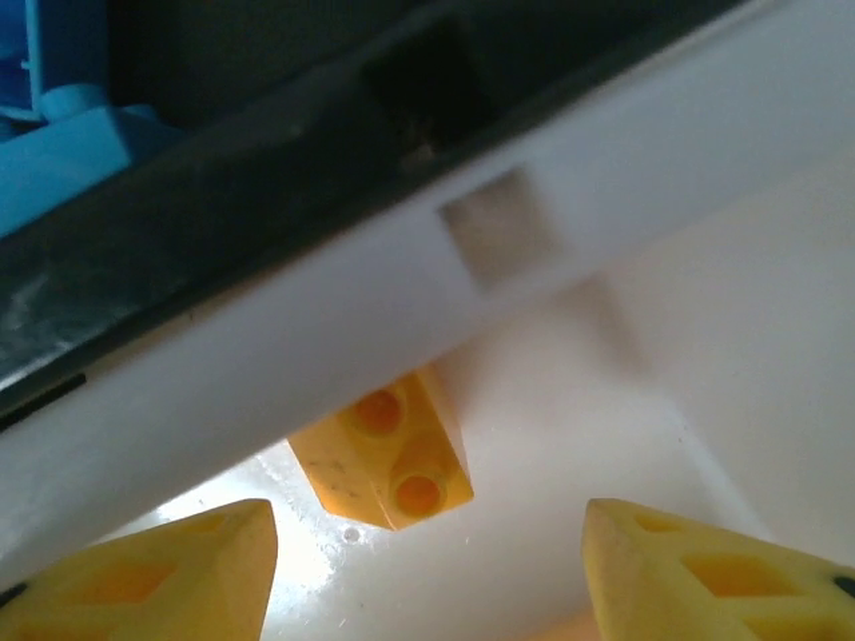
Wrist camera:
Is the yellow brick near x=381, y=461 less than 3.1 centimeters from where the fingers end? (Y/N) Y
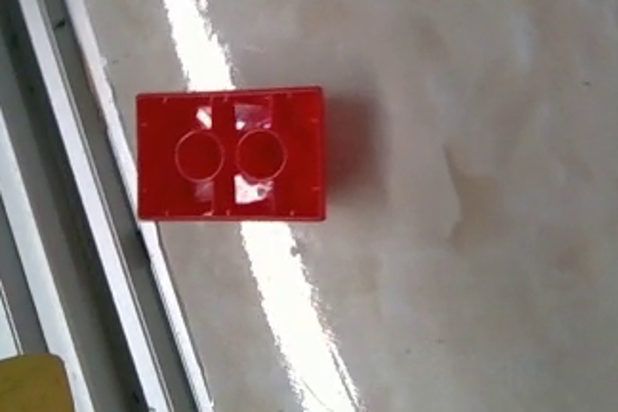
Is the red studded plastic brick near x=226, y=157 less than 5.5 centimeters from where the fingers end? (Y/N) N
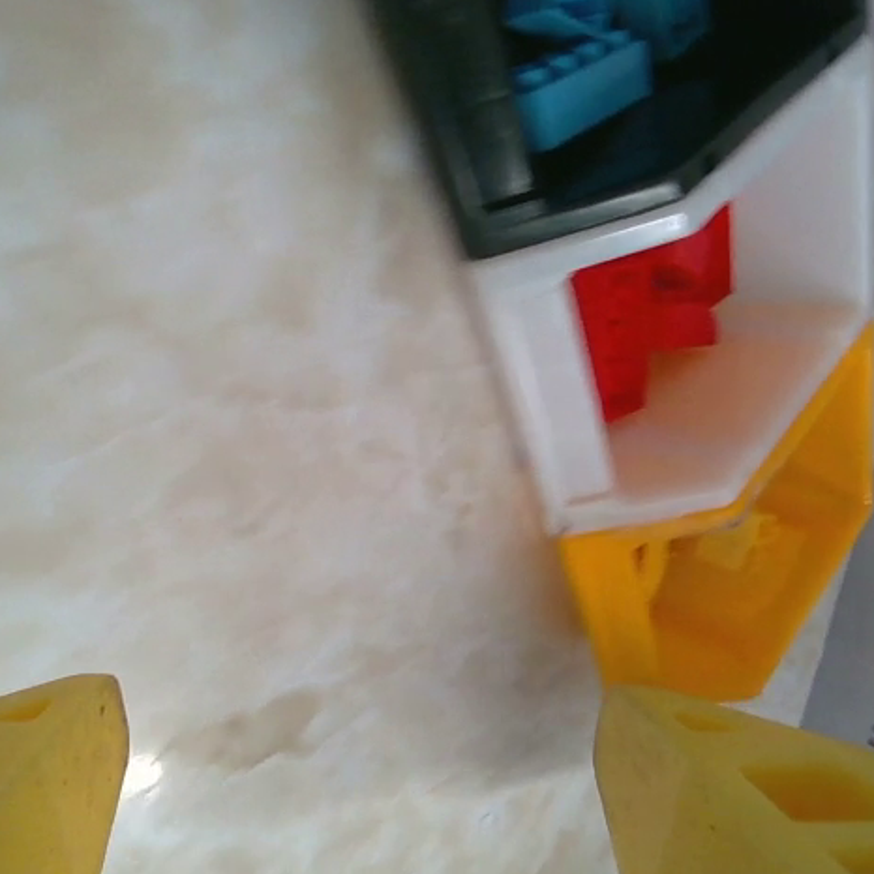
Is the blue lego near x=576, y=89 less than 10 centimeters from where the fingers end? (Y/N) N
